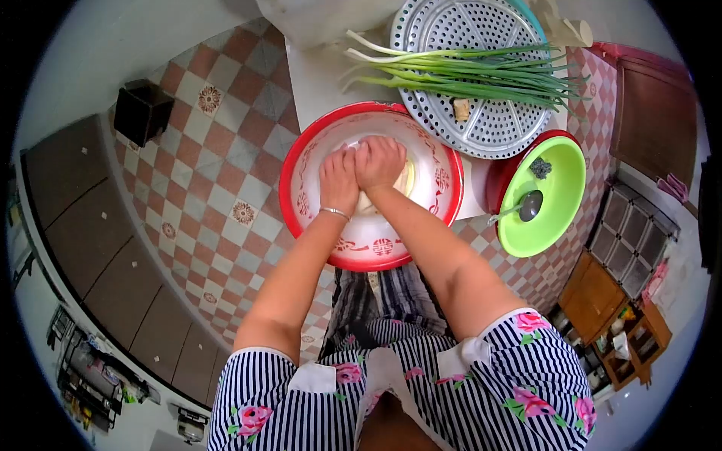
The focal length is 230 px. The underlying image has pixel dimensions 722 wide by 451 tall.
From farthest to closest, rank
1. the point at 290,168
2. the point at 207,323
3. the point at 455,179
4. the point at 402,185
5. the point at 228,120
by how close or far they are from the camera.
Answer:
the point at 207,323 → the point at 228,120 → the point at 402,185 → the point at 455,179 → the point at 290,168

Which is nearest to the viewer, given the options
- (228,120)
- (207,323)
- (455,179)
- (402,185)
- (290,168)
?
(290,168)

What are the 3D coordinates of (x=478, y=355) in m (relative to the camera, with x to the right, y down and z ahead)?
(0.124, 0.141, 0.198)

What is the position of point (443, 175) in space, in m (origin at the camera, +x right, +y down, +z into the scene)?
(0.174, -0.104, 0.460)

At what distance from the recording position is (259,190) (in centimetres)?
103.1

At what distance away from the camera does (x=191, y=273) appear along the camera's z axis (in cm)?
123.5

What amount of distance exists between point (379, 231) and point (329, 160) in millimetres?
224

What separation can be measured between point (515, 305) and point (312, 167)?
44.7 cm

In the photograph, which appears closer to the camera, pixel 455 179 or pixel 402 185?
pixel 455 179

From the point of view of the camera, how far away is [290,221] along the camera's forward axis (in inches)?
17.21

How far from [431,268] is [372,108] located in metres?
0.27

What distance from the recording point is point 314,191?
1.647 feet

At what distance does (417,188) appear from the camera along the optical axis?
20.88 inches

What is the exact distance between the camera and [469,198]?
1.889 ft

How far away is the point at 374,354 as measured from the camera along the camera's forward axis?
11.03 inches

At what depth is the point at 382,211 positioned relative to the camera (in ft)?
1.36

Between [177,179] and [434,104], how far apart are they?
126.2 centimetres

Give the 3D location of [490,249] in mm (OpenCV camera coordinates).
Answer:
(858, 168, 1368)

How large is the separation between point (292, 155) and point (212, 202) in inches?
36.57

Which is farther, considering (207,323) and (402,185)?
(207,323)

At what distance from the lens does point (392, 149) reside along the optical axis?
0.41 metres

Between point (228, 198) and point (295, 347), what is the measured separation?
3.223 feet

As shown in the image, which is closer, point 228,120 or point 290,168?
point 290,168
